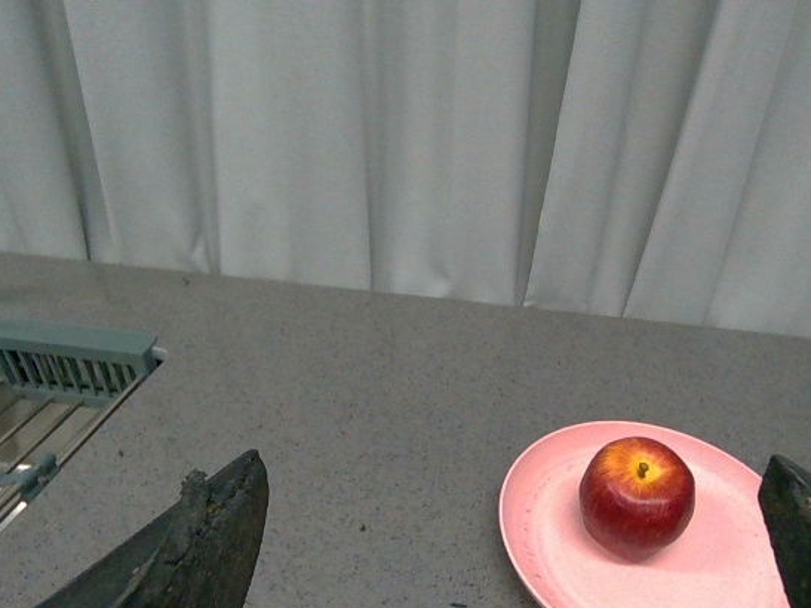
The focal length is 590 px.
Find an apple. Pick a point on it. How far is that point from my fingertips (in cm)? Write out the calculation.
Where the fingertips would meet: pixel (514, 472), depth ≈ 10.2 cm
Apple: pixel (638, 485), depth ≈ 40.0 cm
Forward = object depth - fingertip depth = 40.0 - 10.2 = 29.8 cm
Right of the fingertips ≈ 11.4 cm
Down from the fingertips ≈ 6.3 cm
Total distance = √(forward² + right² + down²) = √(29.8² + 11.4² + 6.3²) = 32.5 cm
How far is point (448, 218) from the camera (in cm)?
71.8
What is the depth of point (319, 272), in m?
0.776
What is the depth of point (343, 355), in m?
0.647
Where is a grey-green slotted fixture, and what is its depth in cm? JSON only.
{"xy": [55, 378], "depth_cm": 67.0}
